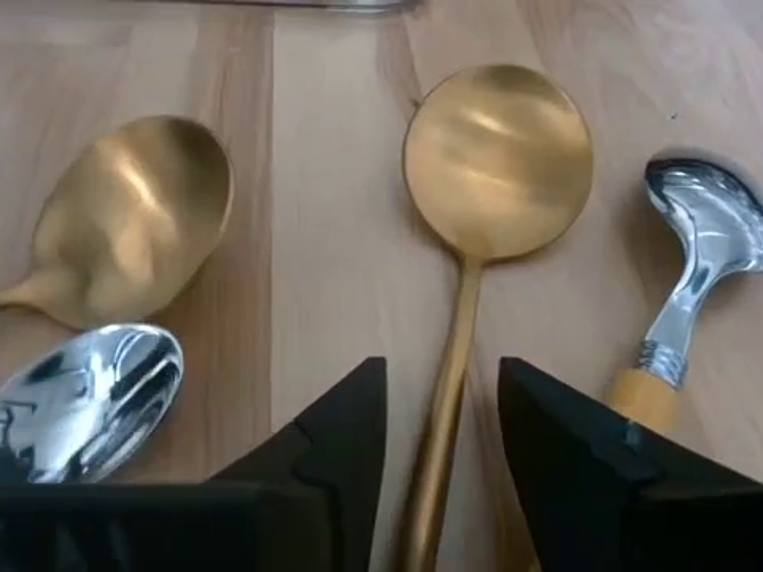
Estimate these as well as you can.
Q: Sideways and up-down adjustment to point the claw at the gold spoon located at 496,142? Answer in millimetres. No need to be exact.
A: The move is 14 mm to the right and 45 mm up.
Q: Could you estimate how far the orange-handled spoon located at 706,239 is from the fingertips of the gripper? Answer in millimetres. No need to be exact.
A: It's 73 mm.
Q: how far is the hand from the silver spoon located at 88,396 at the finger tips
Answer in millimetres. No need to be exact.
A: The fingertips are 66 mm from the silver spoon located at 88,396.
Q: From the fingertips, how far forward (along the gripper axis) is the gold spoon located at 496,142? Answer in millimetres. No need to be exact.
A: 30 mm along the approach axis.
